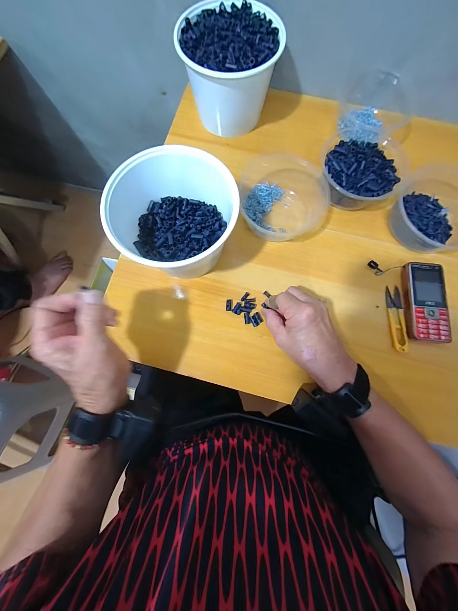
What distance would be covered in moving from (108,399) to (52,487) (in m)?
0.108

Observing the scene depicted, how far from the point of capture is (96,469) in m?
0.248

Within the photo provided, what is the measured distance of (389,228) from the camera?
0.390 metres

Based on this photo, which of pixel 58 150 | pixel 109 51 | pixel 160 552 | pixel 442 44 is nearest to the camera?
pixel 160 552

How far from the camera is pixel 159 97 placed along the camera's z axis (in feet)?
1.759

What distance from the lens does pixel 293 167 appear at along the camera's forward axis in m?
0.405

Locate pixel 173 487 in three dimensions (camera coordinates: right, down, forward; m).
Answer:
(-0.066, 0.219, 0.266)

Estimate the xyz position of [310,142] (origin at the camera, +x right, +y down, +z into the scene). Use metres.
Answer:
(0.157, -0.314, 0.424)

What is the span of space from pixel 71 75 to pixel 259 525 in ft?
3.155

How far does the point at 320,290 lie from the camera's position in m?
0.366

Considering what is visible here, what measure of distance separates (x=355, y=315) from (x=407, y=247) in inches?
6.25

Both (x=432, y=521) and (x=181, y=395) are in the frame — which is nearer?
(x=432, y=521)

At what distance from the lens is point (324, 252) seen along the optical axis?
380mm

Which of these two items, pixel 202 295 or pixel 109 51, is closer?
pixel 202 295

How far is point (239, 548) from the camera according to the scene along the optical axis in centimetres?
21.2

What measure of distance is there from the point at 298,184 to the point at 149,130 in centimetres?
47.8

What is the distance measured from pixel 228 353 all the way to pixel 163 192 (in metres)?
0.272

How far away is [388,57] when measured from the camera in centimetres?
40.4

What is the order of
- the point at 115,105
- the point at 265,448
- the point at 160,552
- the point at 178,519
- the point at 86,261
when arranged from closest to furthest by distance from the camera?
the point at 160,552
the point at 178,519
the point at 265,448
the point at 115,105
the point at 86,261

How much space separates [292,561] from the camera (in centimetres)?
20.3

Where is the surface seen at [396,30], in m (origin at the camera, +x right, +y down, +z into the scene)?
(0.288, -0.472, 0.379)

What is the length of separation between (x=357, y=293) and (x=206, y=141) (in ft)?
1.341
